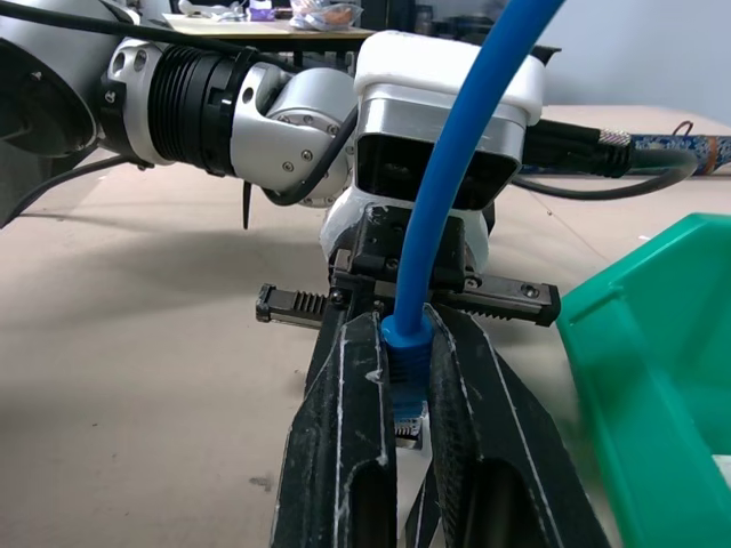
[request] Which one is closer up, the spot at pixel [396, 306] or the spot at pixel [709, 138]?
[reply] the spot at pixel [396, 306]
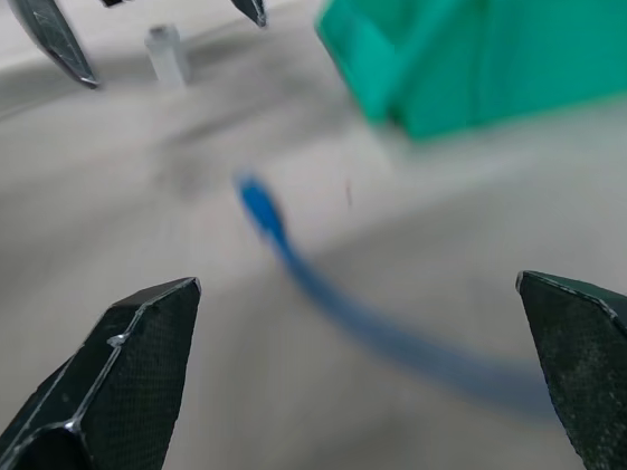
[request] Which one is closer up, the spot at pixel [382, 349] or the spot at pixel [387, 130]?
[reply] the spot at pixel [382, 349]
